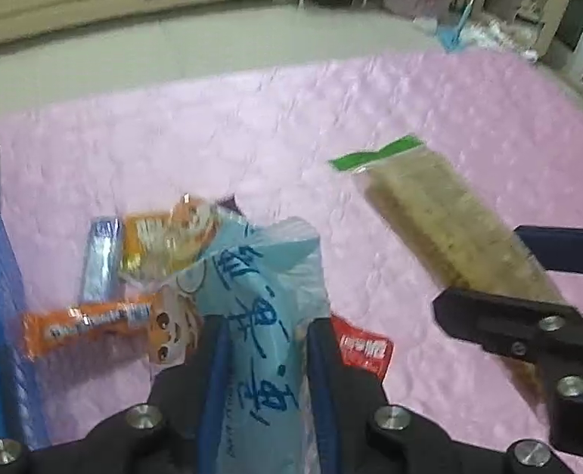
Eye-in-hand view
Less than 10 cm from the camera: is that where the surface at (200, 224) is? Answer in JSON. -> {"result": false}
Range to the surface at (255, 209)? Use centimetres. Answer in JSON. -> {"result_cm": 39.6}
Along the viewing direction, how far away is the surface at (200, 184)? Use centimetres. Answer in JSON. -> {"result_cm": 40.6}
Camera distance of the surface at (178, 24)? Use centimetres. Answer in JSON. -> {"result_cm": 143.5}
Camera-to-surface at (287, 435) range? Use centimetres. Answer in JSON. -> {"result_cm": 11.2}
Hey, which is nearer the camera, the surface at (85, 342) or the surface at (535, 97)? Answer in JSON. -> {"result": "surface at (85, 342)"}
